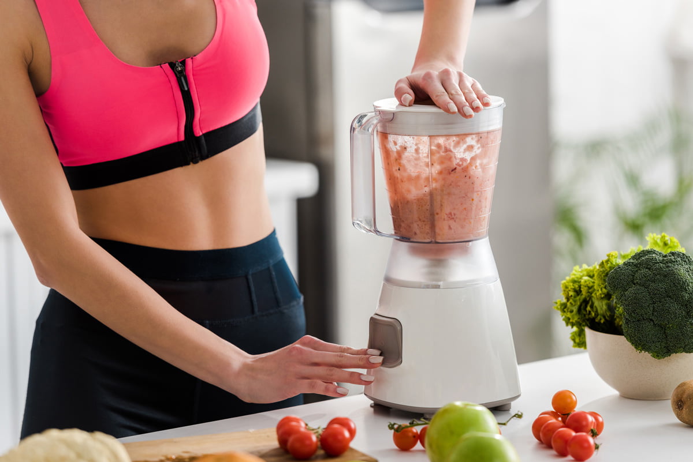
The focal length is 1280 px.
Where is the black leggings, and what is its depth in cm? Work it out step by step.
Pixel: (144, 379)
Edge pixels: (25, 409), (294, 280)
Span in pixels = √((294 − 25)² + (409 − 280)²) = 298 px
Physical span ≈ 38.2 cm
Depth = focal length × physical span / span in pixels = 1280 × 38.2 / 298 = 164.1 cm
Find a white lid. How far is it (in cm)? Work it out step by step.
Pixel: (435, 118)
Edge pixels: (381, 118), (502, 120)
Span in pixels = √((502 − 381)² + (120 − 118)²) = 121 px
Physical span ≈ 14.0 cm
Depth = focal length × physical span / span in pixels = 1280 × 14.0 / 121 = 148.1 cm
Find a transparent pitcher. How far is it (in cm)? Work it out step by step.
Pixel: (426, 170)
Edge pixels: (351, 169), (494, 173)
Span in pixels = √((494 − 351)² + (173 − 169)²) = 143 px
Physical span ≈ 16.8 cm
Depth = focal length × physical span / span in pixels = 1280 × 16.8 / 143 = 150.4 cm
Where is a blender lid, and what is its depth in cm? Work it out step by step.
Pixel: (424, 107)
Edge pixels: (373, 106), (503, 103)
Span in pixels = √((503 − 373)² + (106 − 103)²) = 130 px
Physical span ≈ 15.3 cm
Depth = focal length × physical span / span in pixels = 1280 × 15.3 / 130 = 150.6 cm
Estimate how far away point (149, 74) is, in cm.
154.9
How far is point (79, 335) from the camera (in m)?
1.617
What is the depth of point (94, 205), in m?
1.623
